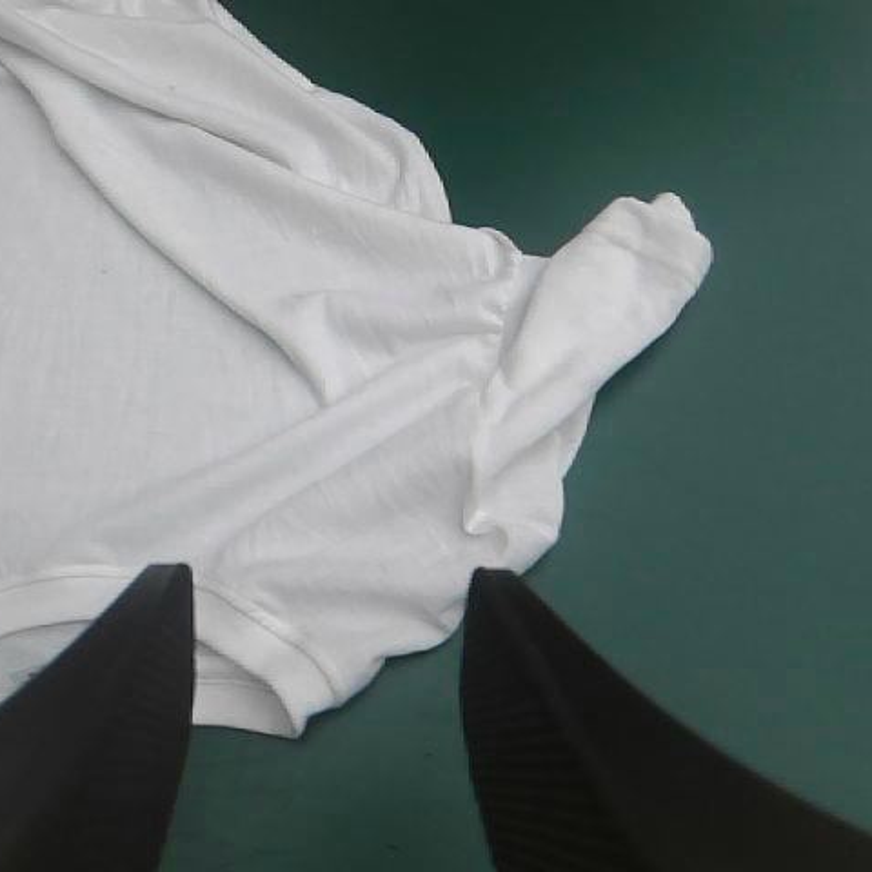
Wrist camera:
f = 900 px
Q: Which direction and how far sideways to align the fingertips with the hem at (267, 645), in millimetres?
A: left 22
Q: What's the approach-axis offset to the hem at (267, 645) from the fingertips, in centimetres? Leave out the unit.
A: 19.0
